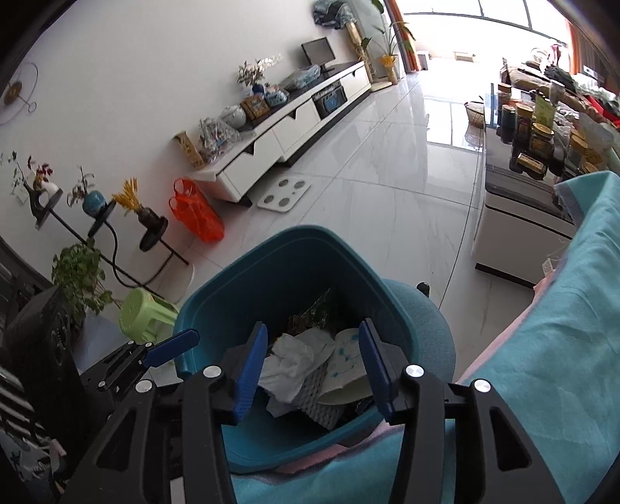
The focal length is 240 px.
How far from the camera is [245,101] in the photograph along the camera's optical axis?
4.281 ft

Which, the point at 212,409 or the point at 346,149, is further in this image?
the point at 346,149

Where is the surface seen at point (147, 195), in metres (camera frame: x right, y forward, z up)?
(-1.033, 1.179, 0.456)

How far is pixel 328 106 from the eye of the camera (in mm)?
1630

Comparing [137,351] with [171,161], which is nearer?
[137,351]

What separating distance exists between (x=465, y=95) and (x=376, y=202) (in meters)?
1.93

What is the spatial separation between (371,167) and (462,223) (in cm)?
65.8

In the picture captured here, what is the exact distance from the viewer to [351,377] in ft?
0.75

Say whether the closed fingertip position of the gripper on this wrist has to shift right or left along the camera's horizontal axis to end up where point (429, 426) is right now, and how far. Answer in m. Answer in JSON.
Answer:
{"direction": "right", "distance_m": 0.032}

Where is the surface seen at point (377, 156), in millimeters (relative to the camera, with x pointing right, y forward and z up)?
(413, 1353, 710)

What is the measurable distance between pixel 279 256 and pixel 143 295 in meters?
1.05

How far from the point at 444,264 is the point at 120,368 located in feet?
3.20

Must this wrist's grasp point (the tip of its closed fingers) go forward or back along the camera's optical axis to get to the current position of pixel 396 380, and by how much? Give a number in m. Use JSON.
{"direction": "back", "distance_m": 0.054}

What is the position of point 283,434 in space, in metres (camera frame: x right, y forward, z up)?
(-0.031, 0.210, -0.179)

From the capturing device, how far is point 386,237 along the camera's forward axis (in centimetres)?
100.1

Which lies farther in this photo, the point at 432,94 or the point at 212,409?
the point at 432,94

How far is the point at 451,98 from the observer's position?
5.166ft

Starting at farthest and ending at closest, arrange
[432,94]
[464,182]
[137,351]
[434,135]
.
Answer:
[432,94]
[434,135]
[464,182]
[137,351]

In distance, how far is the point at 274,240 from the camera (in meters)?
0.23

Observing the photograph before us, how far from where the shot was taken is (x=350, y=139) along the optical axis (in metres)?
1.57

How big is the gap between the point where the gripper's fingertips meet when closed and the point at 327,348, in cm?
15.3

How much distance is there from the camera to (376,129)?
155.4cm

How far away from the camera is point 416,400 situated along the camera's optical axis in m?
0.06

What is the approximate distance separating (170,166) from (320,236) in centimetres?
149.9

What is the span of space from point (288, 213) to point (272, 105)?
0.88m

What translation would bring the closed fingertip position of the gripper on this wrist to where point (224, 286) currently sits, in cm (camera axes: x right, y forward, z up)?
(-9.1, 10.5, 1.8)

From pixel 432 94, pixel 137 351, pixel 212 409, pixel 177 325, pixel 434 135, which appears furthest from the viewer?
pixel 432 94
